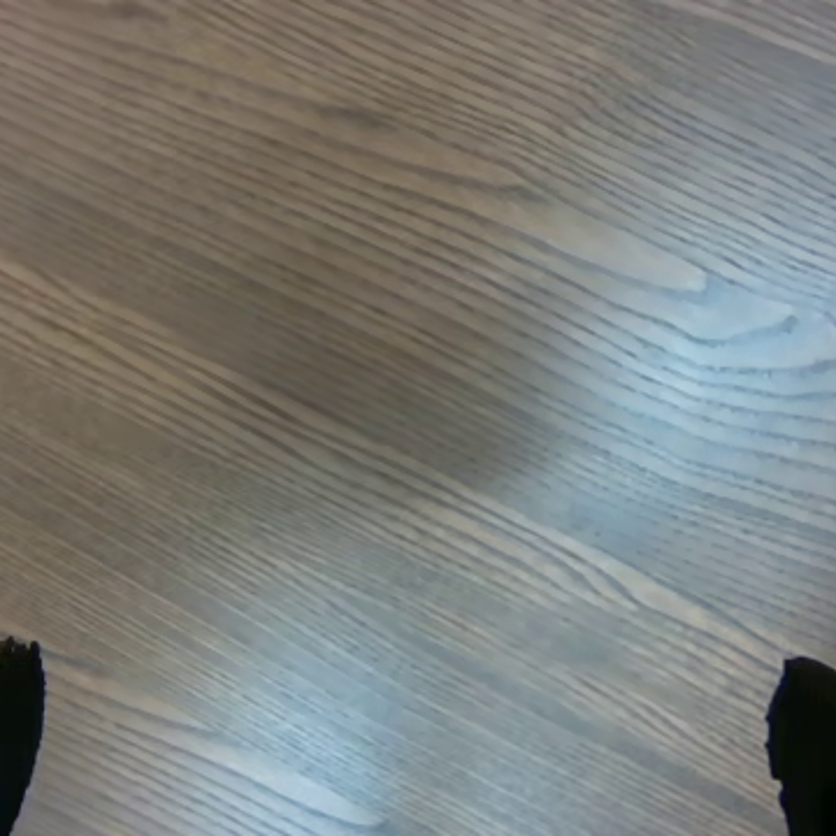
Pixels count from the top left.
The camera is thirteen inches above the work surface.
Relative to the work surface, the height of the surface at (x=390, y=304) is zero inches.
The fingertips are nine inches off the work surface.
